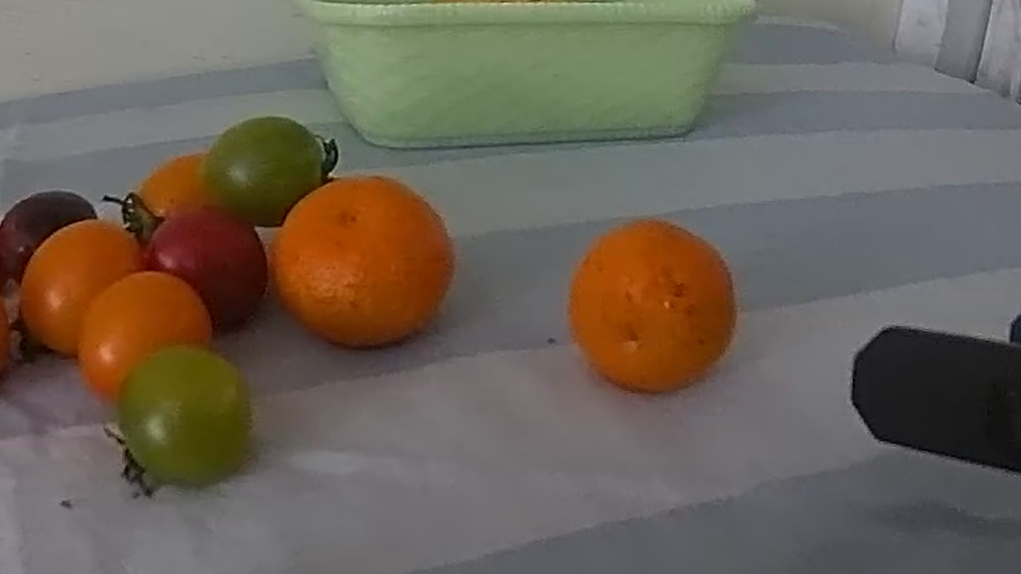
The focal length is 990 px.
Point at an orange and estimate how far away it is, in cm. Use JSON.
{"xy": [360, 264], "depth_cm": 21.6}
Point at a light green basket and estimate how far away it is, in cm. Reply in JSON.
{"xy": [618, 61], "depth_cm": 33.7}
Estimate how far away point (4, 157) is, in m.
0.348
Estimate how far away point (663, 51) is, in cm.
33.8
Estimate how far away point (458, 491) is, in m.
0.193
